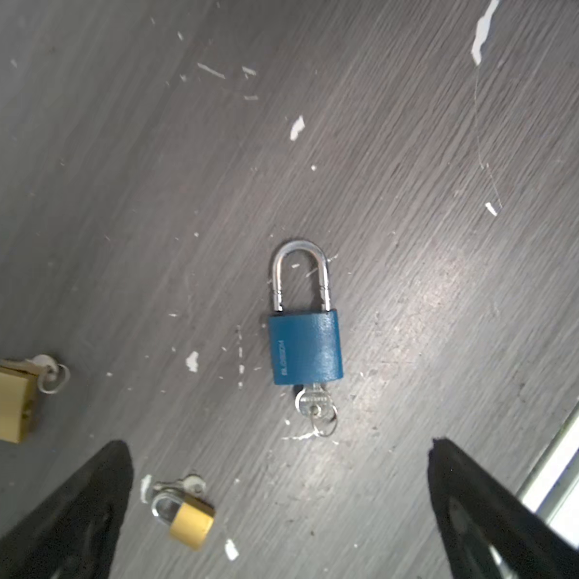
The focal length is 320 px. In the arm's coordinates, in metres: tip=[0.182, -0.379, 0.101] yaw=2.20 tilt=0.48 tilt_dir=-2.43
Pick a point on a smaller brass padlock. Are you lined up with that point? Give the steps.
Smaller brass padlock: at (189, 516)
Where the gripper would land: (278, 381)
Error right in the picture ≈ -0.051 m
Error up in the picture ≈ -0.073 m
Picture right, in the arm's axes = (cos(yaw), sin(yaw)) = (cos(2.20), sin(2.20)) = (-0.589, 0.808)
Picture up, in the arm's axes = (-sin(yaw), cos(yaw)) = (-0.808, -0.589)
Move = error right * picture right + error up * picture up = -0.051 * (-0.589, 0.808) + (-0.073) * (-0.808, -0.589) = (0.089, 0.002) m
New position = tip + move = (0.182, -0.379) + (0.089, 0.002) = (0.271, -0.377) m
Distance to move = sqrt(0.089^2 + 0.002^2) = 0.089 m
Lined up (within 0.02 m)? 0.089 >= 0.02, so no
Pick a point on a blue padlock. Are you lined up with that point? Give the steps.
Blue padlock: at (306, 346)
Where the gripper would land: (278, 381)
Error right in the picture ≈ 0.014 m
Error up in the picture ≈ 0.018 m
Picture right, in the arm's axes = (cos(yaw), sin(yaw)) = (cos(2.20), sin(2.20)) = (-0.589, 0.808)
Picture up, in the arm's axes = (-sin(yaw), cos(yaw)) = (-0.808, -0.589)
Move = error right * picture right + error up * picture up = 0.014 * (-0.589, 0.808) + 0.018 * (-0.808, -0.589) = (-0.023, 0.001) m
New position = tip + move = (0.182, -0.379) + (-0.023, 0.001) = (0.159, -0.378) m
Distance to move = sqrt((-0.023)^2 + 0.001^2) = 0.023 m
Lined up (within 0.02 m)? 0.023 >= 0.02, so no
